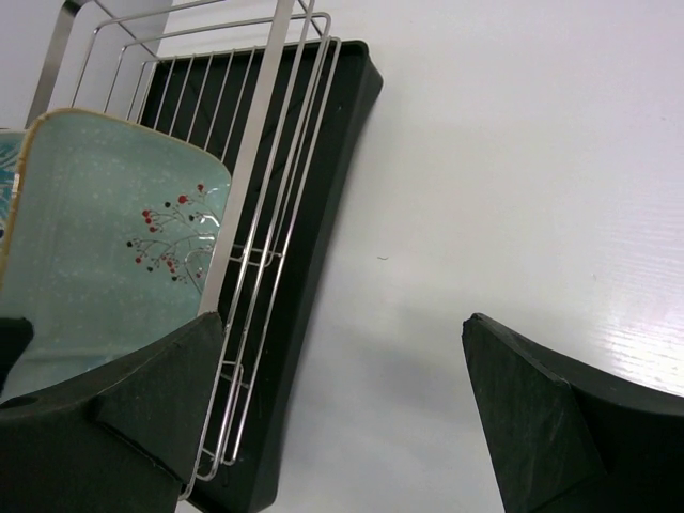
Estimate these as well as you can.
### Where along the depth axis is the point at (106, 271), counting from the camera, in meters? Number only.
0.271

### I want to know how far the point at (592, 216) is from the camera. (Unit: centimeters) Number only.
28.9

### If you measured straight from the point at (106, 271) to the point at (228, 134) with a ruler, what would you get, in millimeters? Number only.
192

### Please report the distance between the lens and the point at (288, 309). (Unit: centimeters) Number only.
33.7

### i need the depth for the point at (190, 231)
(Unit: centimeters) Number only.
30.7

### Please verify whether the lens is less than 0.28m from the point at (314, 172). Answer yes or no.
no

